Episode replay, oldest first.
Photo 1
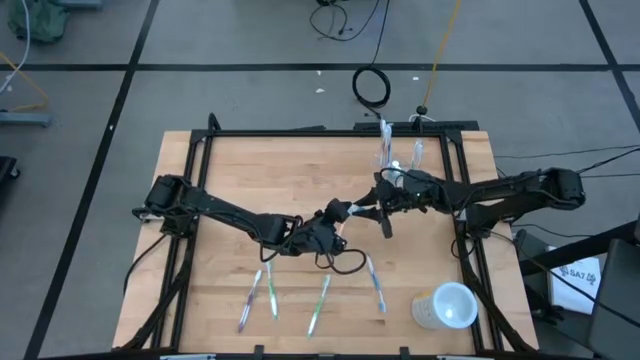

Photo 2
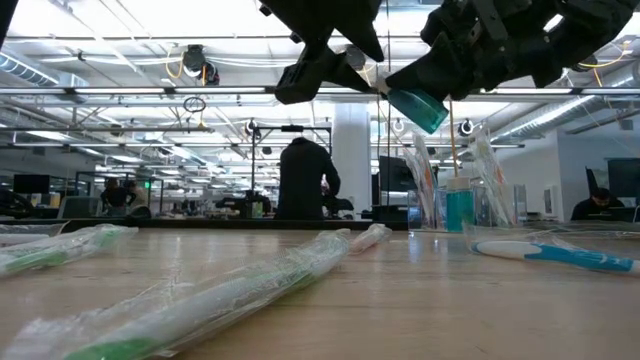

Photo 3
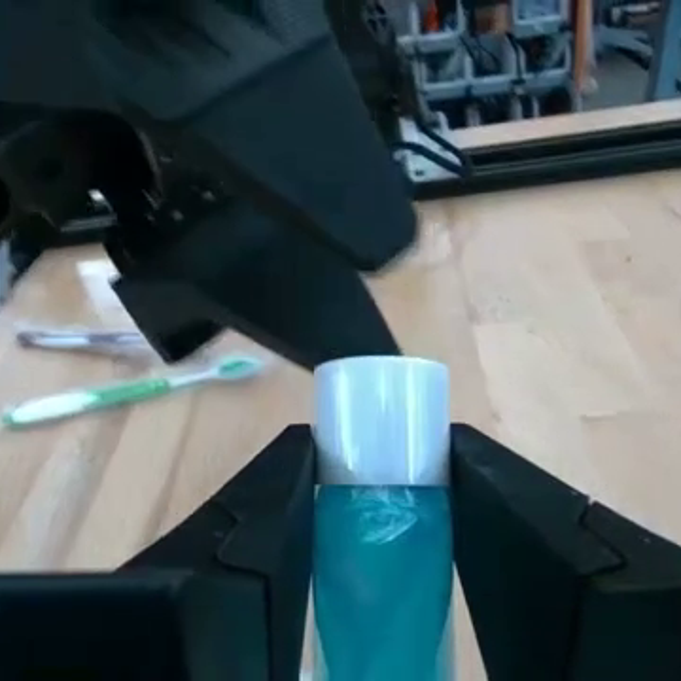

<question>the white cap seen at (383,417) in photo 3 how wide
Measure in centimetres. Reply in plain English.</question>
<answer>2.1 cm, roughly.</answer>
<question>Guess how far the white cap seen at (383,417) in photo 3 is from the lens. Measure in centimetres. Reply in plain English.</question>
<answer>9.2 cm from the camera.</answer>
